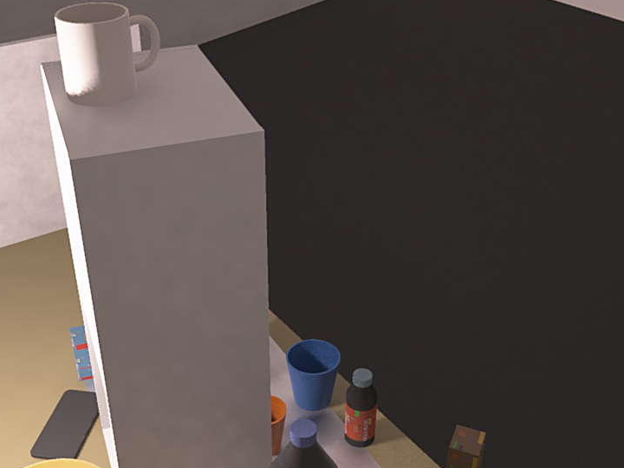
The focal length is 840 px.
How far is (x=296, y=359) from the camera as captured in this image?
1438 mm

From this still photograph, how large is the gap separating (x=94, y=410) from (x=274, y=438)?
0.322m

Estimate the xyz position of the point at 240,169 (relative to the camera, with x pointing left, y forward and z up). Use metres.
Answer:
(0.076, 0.893, 0.069)

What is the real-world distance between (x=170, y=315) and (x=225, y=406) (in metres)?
0.168

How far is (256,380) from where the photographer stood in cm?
105.3

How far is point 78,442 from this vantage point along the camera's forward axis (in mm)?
1344

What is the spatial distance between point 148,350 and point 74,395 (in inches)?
21.10

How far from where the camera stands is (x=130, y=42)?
0.933 m

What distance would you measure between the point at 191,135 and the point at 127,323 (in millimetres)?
230

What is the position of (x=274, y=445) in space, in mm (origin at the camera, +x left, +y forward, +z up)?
(59, 1320, -332)

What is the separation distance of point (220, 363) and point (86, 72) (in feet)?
1.229

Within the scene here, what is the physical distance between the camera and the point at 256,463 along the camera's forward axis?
3.696ft

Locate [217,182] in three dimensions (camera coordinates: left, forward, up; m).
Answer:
(0.101, 0.891, 0.055)

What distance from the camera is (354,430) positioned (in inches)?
52.55

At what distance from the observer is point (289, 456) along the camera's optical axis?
3.159ft

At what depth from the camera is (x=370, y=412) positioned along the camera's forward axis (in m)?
1.318

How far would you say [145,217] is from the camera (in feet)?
2.891
